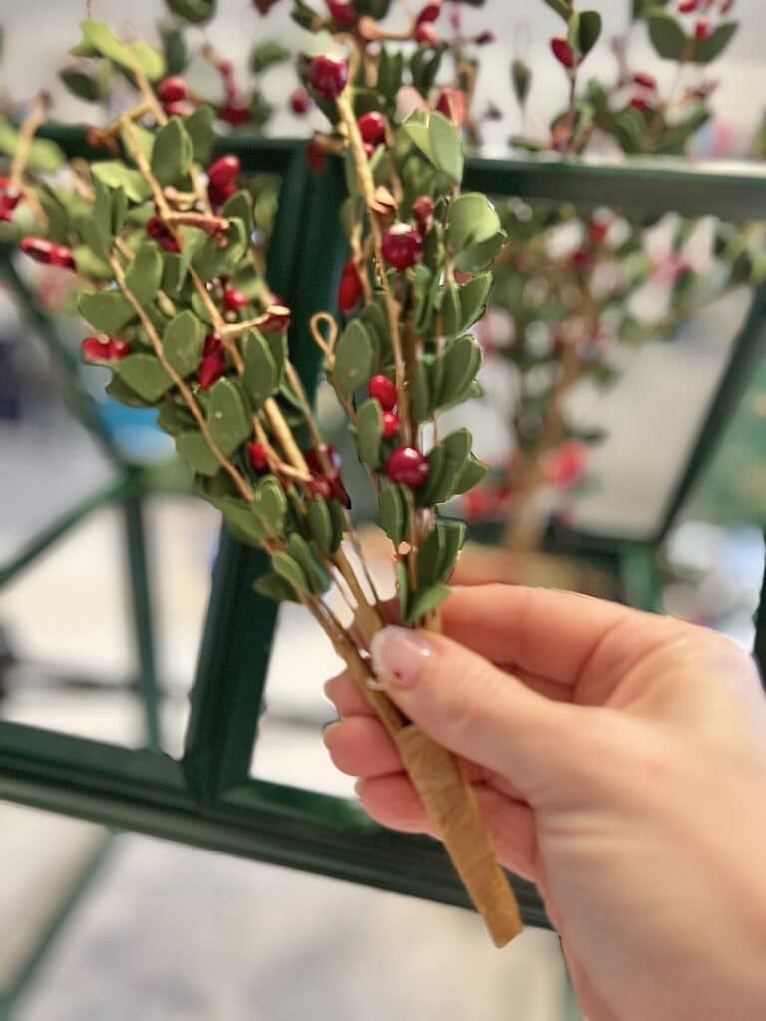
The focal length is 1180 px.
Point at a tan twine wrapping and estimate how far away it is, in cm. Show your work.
Pixel: (447, 809)
Edge pixels: (350, 647), (516, 935)
Apparent span = √((516 - 350)² + (935 - 647)²) = 332 px
Real span ≈ 9.0 cm
Distance from the camera = focal length · real span / apparent span = 1180 · 9.0 / 332 = 32.0 cm
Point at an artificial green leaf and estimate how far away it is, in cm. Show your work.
Pixel: (259, 369)
Edge pixels: (254, 331), (262, 406)
Apparent span = √((262 - 254)² + (406 - 331)²) = 75 px
Real span ≈ 1.9 cm
Distance from the camera = focal length · real span / apparent span = 1180 · 1.9 / 75 = 29.9 cm
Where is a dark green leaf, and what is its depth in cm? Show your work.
Pixel: (353, 358)
Edge pixels: (346, 397), (358, 321)
Apparent span = √((358 - 346)² + (397 - 321)²) = 77 px
Real span ≈ 1.9 cm
Distance from the camera = focal length · real span / apparent span = 1180 · 1.9 / 77 = 29.1 cm
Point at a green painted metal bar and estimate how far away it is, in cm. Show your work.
Pixel: (240, 565)
Edge pixels: (209, 796), (301, 147)
Apparent span = √((301 - 209)² + (796 - 147)²) = 655 px
Real span ≈ 20.3 cm
Distance from the camera = focal length · real span / apparent span = 1180 · 20.3 / 655 = 36.6 cm
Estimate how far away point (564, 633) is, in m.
0.352
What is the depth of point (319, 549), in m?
0.308
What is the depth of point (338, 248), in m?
0.361
